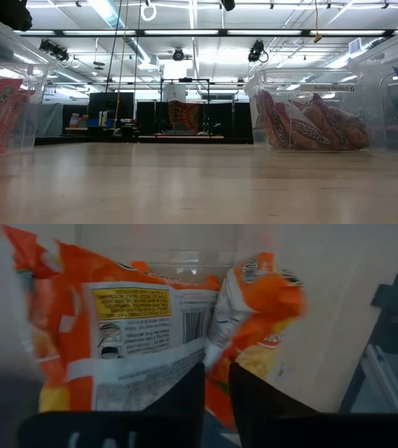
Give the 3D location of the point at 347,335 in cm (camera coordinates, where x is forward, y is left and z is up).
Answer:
(25.9, -19.1, 0.4)

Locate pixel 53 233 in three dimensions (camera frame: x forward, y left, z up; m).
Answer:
(0.167, 0.123, 0.087)

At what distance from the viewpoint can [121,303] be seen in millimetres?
91

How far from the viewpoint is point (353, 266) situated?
0.764 ft

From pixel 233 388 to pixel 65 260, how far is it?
0.091m

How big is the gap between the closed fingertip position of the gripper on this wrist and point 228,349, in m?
0.025

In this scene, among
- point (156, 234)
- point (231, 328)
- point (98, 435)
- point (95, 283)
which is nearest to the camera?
point (98, 435)

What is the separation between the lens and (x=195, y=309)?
0.422ft

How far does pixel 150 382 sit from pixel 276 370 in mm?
187

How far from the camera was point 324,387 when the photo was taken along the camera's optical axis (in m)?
0.273

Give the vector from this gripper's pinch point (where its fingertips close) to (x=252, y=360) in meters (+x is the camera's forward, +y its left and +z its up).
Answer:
(0.021, -0.024, 0.004)

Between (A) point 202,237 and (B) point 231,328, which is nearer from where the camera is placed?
(B) point 231,328

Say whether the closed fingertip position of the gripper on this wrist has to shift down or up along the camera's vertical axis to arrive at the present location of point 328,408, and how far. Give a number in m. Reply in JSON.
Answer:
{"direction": "down", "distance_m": 0.082}

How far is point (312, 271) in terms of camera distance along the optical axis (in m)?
0.224

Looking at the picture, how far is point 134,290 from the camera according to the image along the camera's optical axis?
0.307 ft

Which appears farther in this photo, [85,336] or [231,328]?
[231,328]

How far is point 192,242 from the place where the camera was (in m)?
0.190

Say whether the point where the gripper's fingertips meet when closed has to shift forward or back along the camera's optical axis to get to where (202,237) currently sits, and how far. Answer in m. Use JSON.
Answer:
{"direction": "forward", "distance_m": 0.081}

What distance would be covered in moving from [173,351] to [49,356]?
0.195 ft

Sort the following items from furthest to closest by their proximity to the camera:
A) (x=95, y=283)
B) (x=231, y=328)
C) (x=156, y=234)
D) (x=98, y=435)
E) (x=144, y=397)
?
1. (x=156, y=234)
2. (x=231, y=328)
3. (x=144, y=397)
4. (x=95, y=283)
5. (x=98, y=435)

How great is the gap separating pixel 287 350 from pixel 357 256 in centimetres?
13.4

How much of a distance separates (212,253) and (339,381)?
0.243 meters

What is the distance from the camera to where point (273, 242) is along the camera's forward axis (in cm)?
20.6

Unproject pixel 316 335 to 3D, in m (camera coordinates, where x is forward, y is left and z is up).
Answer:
(0.248, -0.144, 0.004)

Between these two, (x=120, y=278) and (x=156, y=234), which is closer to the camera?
(x=120, y=278)

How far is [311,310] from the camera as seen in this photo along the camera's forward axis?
9.33 inches

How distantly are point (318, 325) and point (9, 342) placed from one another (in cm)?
32.6
